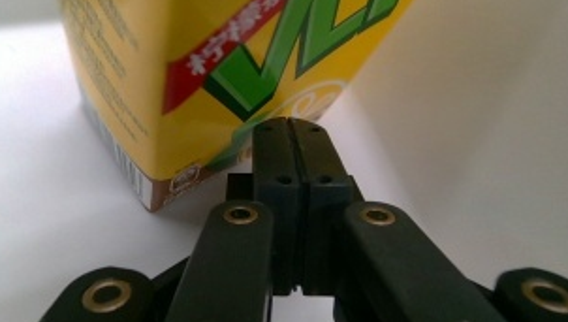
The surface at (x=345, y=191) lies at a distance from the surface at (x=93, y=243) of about 7 cm.
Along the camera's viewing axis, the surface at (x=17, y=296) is 9 cm out.
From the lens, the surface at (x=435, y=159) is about 12 cm away.
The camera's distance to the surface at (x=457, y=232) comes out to 12 cm.
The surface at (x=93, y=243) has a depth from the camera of 10 cm.
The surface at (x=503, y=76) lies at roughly 10 cm from the camera.
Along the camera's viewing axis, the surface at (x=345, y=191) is 8 cm out.
